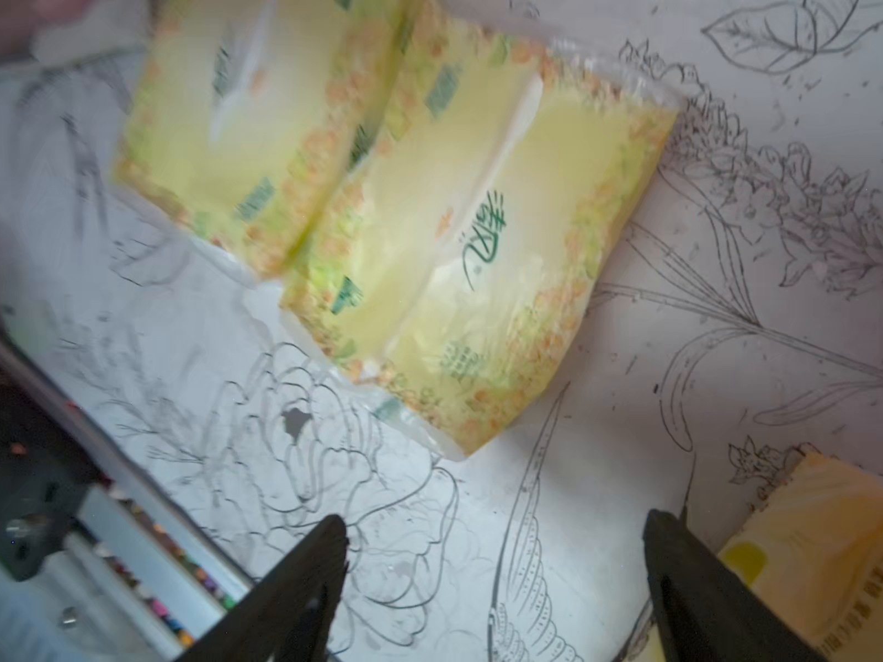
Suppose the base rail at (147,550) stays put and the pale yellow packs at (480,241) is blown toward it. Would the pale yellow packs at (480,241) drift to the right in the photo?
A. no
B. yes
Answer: A
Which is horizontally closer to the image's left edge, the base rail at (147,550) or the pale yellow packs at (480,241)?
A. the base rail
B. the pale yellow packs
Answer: A
